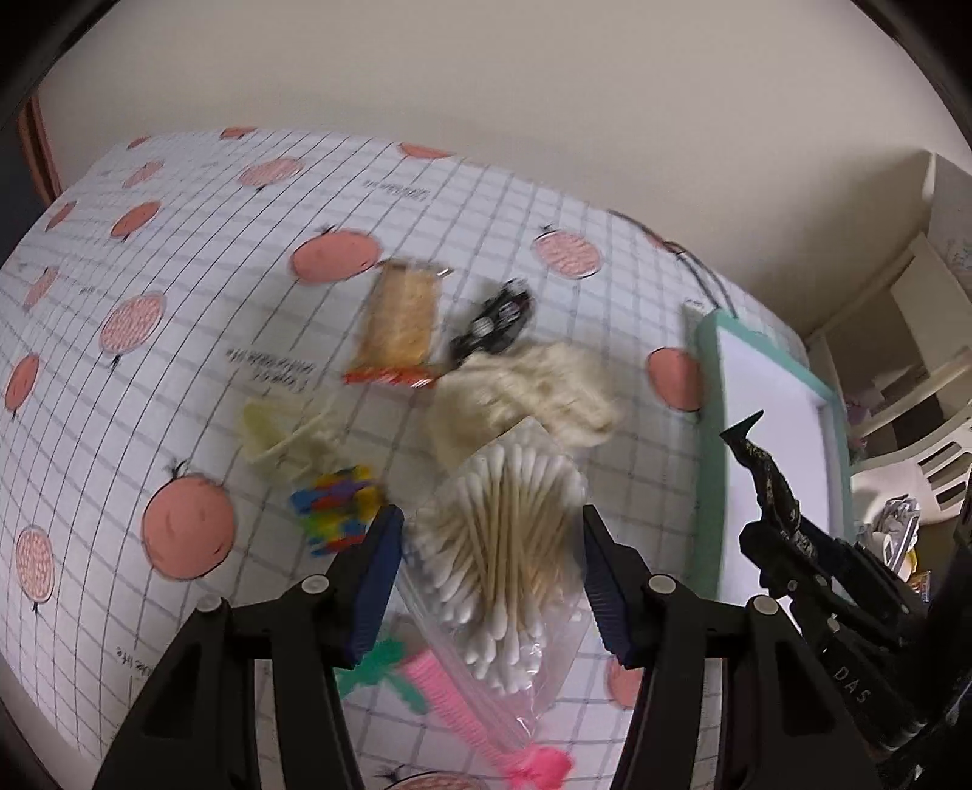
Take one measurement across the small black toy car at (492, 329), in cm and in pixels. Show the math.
Physical span ≈ 2.8 cm
Edges: (476, 315), (511, 345)
Span in the image = √((511 − 476)² + (345 − 315)²) = 46 px
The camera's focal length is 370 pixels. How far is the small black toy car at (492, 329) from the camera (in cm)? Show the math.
Distance from the camera = focal length × physical span / span in the image = 370 × 2.8 / 46 = 22.5 cm
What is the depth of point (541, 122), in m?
0.343
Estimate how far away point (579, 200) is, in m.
0.355
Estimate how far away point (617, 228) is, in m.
0.350
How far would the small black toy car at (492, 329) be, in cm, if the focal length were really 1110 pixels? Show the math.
Distance from the camera = focal length × physical span / span in the image = 1110 × 2.8 / 46 = 67.6 cm
